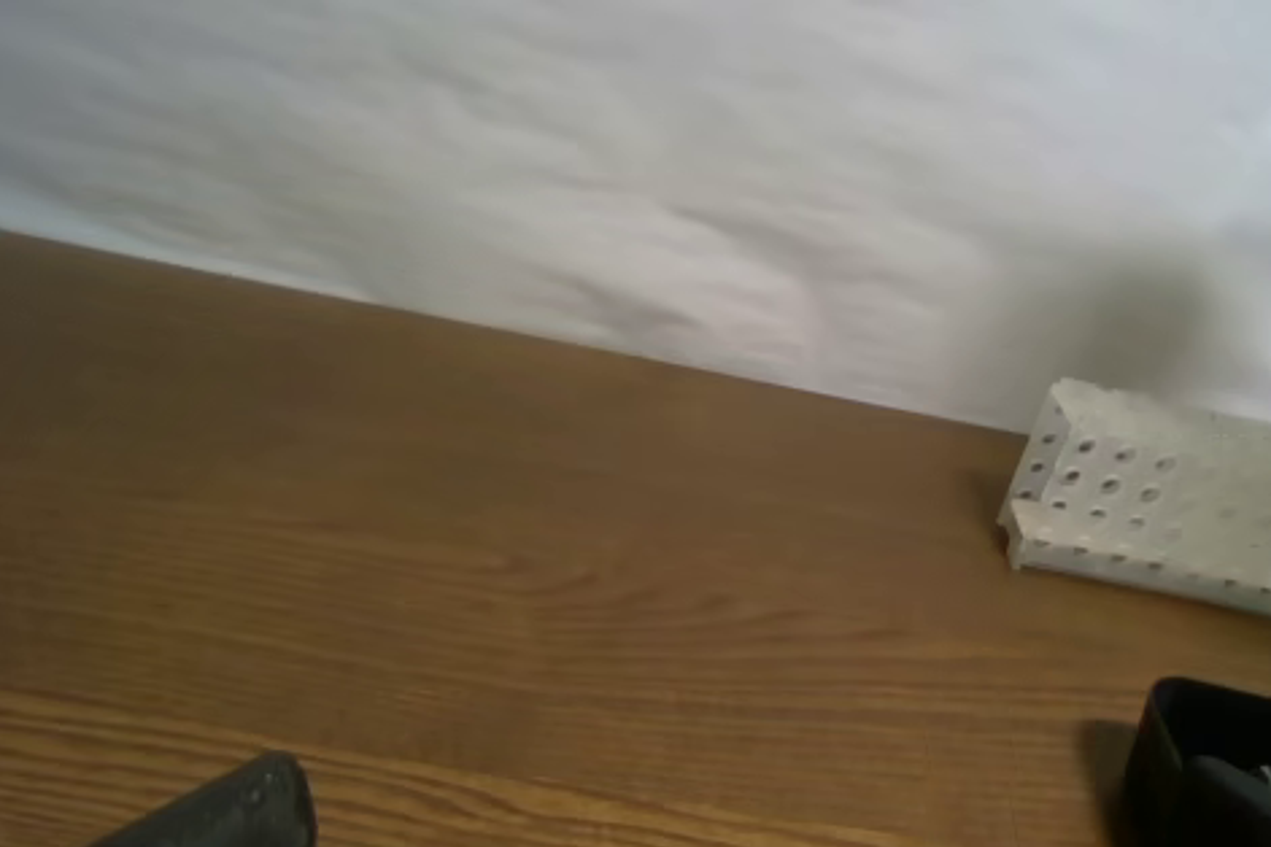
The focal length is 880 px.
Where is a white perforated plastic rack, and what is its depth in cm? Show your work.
Pixel: (1196, 503)
Opposite edges: (1181, 594), (1220, 412)
Span in the image = √((1220 − 1181)² + (594 − 412)²) = 186 px
Actual span ≈ 10.2 cm
Distance from the camera = focal length × actual span / span in the image = 880 × 10.2 / 186 = 48.3 cm
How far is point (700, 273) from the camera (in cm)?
60.3
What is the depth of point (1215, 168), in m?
0.553
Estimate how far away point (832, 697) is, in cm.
36.9
